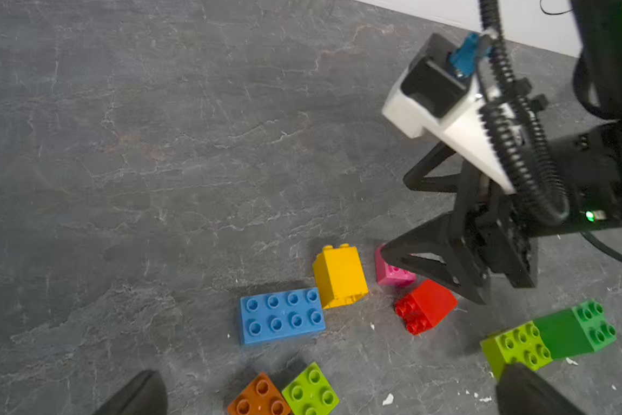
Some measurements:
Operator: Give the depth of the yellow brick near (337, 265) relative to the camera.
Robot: approximately 302 mm
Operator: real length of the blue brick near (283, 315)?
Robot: approximately 61 mm
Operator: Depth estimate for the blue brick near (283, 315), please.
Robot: approximately 279 mm
